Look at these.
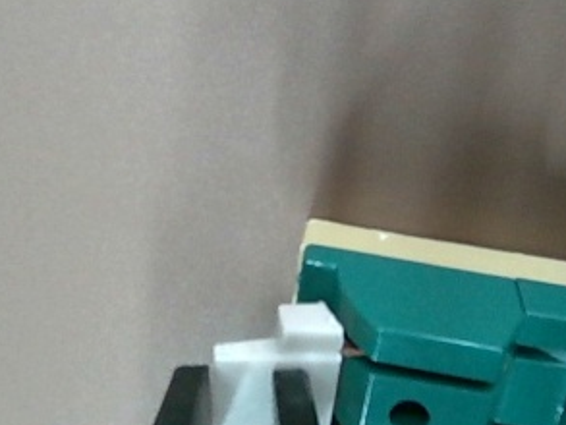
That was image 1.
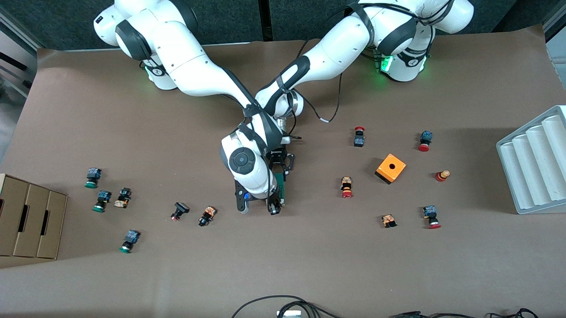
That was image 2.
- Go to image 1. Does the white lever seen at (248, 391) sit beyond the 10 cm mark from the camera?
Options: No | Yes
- Yes
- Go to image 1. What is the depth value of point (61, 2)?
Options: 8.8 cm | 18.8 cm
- 18.8 cm
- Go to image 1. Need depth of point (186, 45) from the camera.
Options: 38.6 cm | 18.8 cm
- 18.8 cm
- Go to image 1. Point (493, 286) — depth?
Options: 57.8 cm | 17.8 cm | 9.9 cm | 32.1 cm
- 17.8 cm
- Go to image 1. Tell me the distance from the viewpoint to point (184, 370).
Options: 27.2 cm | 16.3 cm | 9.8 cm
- 16.3 cm
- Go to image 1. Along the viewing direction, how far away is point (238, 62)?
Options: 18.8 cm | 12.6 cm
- 18.8 cm
